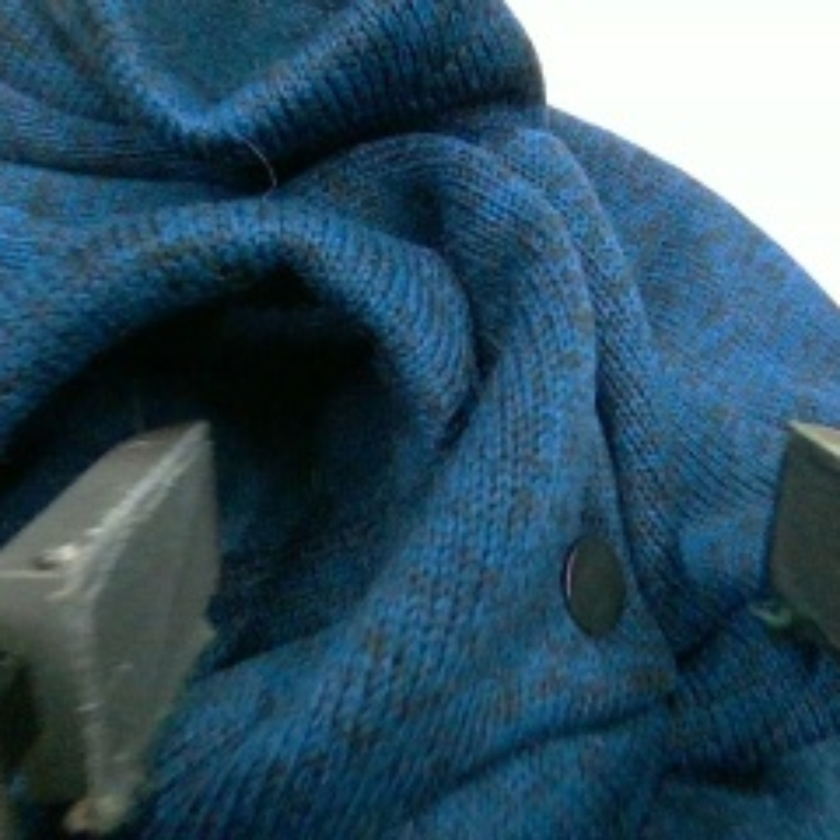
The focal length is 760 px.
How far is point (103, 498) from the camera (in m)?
0.078
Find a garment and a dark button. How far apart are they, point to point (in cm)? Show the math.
Garment: pixel (386, 316), depth ~ 9.0 cm
Dark button: pixel (593, 582), depth ~ 9.5 cm
Difference in the image plane ~ 4.1 cm
Depth difference = 9.5 - 9.0 = 0.5 cm
Straight-line distance = sqrt(difference in the image plane**2 + depth difference**2) = sqrt(4.1**2 + 0.5**2) = 4.1 cm
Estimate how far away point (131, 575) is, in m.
0.074
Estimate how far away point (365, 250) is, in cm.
9.2
